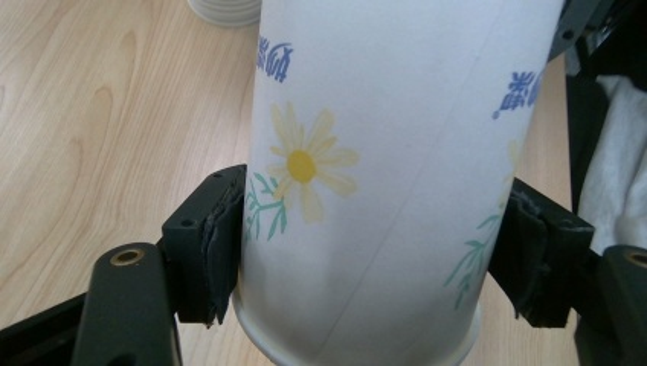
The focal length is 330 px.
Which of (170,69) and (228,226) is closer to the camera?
(228,226)

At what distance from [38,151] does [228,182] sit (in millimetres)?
206

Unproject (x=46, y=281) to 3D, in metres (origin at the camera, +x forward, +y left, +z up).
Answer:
(0.191, 0.161, -0.057)

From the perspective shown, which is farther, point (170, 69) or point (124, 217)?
point (170, 69)

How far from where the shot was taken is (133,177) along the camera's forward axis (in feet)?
0.706

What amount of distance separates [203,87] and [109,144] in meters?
0.074

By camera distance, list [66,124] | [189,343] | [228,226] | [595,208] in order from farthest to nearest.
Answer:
[595,208], [66,124], [189,343], [228,226]

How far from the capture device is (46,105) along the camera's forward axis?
224 mm

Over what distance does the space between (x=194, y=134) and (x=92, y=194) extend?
2.89 inches

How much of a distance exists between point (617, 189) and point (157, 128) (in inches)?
13.15

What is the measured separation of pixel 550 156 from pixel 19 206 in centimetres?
36.9

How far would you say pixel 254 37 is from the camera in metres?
0.259

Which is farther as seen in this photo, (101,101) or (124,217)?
(101,101)

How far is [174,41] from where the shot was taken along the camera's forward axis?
25.1 cm

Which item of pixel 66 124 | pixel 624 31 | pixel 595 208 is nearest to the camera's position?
pixel 66 124

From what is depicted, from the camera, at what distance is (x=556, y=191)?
0.247 metres

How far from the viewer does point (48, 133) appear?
0.218 meters

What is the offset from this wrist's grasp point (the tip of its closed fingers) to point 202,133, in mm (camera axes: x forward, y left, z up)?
(118, 94, 37)

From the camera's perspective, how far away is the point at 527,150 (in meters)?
0.255

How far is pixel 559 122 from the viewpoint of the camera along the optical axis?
26.7cm

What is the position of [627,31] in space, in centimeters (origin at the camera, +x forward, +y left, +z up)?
(29.9, -27.6, 13.8)

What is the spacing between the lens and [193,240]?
0.219 ft

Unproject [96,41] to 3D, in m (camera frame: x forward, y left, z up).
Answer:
(0.243, 0.168, 0.105)

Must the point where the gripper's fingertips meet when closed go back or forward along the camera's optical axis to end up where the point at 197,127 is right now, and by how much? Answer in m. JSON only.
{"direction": "forward", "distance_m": 0.119}

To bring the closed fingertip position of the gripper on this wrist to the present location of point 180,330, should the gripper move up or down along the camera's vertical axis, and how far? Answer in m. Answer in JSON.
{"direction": "down", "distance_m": 0.083}

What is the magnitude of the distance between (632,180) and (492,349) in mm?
168

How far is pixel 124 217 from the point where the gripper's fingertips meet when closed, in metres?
0.166
